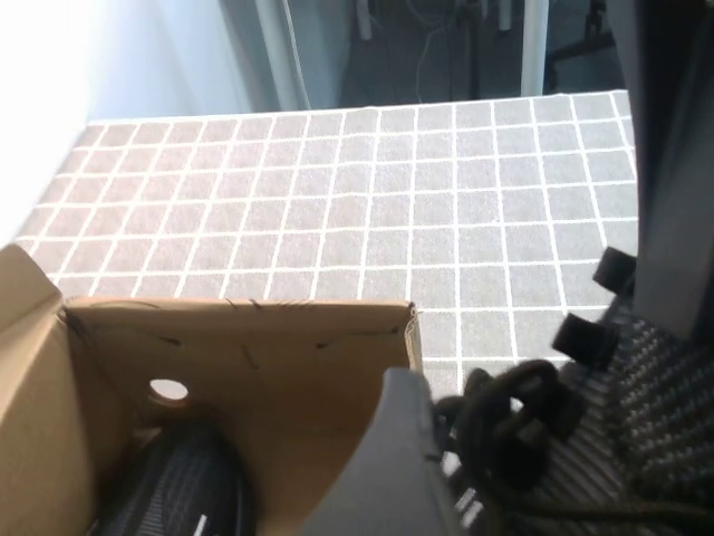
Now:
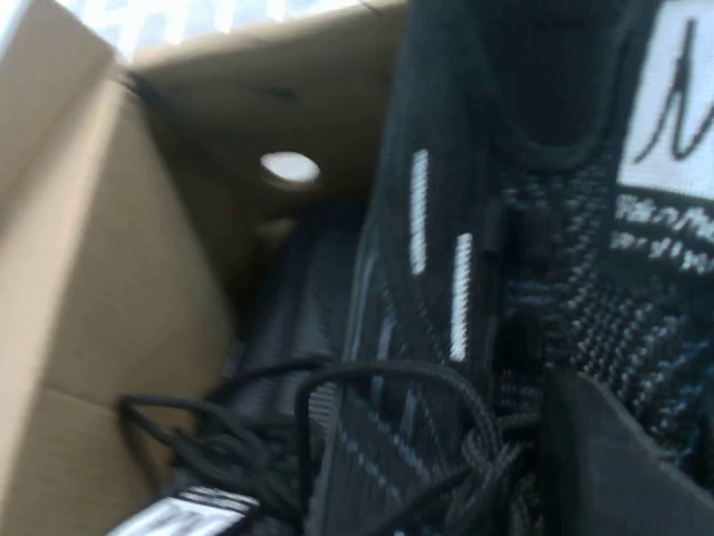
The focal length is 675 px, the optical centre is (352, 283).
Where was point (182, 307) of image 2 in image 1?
[56, 484]
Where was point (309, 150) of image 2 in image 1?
[185, 380]
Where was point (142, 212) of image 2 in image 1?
[46, 407]
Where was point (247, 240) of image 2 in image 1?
[122, 438]
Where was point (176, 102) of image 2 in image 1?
[94, 334]
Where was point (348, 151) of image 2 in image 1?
[211, 384]
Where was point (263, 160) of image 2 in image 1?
[151, 382]
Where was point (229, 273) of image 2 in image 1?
[101, 462]
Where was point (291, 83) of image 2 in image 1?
[177, 336]
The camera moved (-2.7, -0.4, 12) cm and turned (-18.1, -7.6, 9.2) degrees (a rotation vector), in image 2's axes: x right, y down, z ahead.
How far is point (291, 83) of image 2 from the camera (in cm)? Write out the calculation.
Match in image 1: (177, 336)
Lens distortion: small
Without the rotation = (177, 336) rotated by (18.1, 7.6, -9.2) degrees = (261, 142)
Parallax in y = 142 − 83 = 59 px
Pixels from centre = 142 − 283 = -141 px
Depth = (focal length × move down − pixels from centre × move ahead) / parallax = (675 × (-0.4) − (-141) × 12) / 59 = (-270 − (-1692)) / 59 = 1422 / 59 = 24.1 cm
